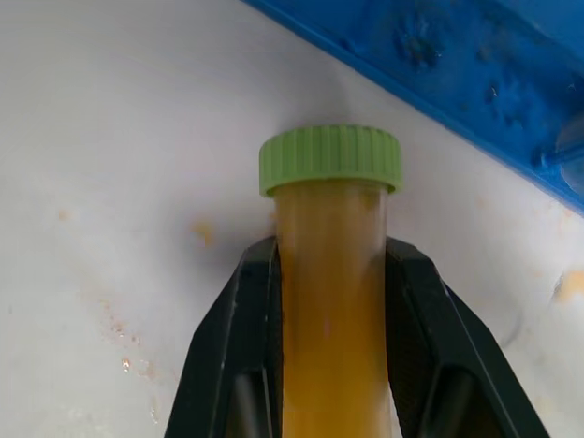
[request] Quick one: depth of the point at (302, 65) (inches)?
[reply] 4.3
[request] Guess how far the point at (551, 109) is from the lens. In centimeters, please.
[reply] 11.4
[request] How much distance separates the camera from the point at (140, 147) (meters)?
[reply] 0.100
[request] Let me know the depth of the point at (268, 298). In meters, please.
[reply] 0.069
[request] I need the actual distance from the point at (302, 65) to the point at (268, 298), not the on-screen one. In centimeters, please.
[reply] 7.3
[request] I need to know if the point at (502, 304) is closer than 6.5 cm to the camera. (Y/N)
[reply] N
